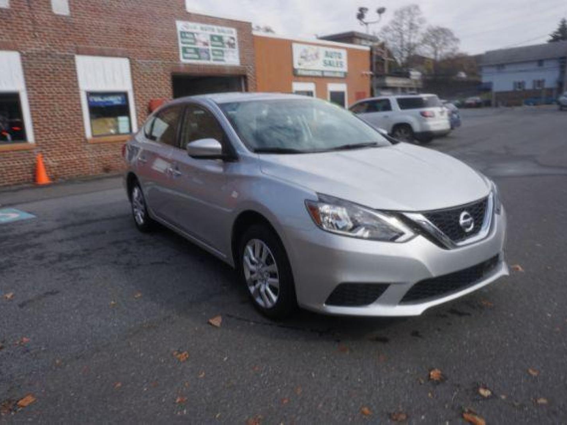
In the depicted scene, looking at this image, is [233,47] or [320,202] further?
[233,47]

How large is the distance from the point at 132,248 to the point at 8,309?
1.67 meters

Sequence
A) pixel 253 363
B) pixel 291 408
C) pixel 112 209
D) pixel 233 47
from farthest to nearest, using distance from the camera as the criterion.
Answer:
pixel 233 47
pixel 112 209
pixel 253 363
pixel 291 408

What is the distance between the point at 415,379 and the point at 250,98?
298 centimetres

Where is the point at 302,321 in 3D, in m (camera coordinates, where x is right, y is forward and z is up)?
(0.14, 3.43, -0.79)

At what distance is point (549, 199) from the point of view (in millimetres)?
7207

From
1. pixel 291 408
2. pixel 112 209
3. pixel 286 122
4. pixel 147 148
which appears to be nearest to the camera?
pixel 291 408

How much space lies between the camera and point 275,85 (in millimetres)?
17907

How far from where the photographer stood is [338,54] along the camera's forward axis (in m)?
21.3

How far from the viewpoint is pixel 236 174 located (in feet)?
12.0

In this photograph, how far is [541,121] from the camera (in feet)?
86.9

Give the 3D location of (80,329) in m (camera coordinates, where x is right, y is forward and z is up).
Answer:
(-1.51, 3.50, -0.87)

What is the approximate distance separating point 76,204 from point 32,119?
4330 mm

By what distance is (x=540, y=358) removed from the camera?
2.83 meters

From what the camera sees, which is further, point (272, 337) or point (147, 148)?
point (147, 148)

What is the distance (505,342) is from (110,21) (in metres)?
12.7

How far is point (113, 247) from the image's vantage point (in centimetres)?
554

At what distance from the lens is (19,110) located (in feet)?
37.0

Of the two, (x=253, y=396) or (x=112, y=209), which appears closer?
(x=253, y=396)

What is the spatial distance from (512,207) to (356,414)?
5392 millimetres

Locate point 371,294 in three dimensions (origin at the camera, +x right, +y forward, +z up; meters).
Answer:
(0.54, 2.91, -0.51)

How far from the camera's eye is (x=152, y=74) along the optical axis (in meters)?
13.7

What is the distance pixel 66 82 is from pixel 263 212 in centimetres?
1059
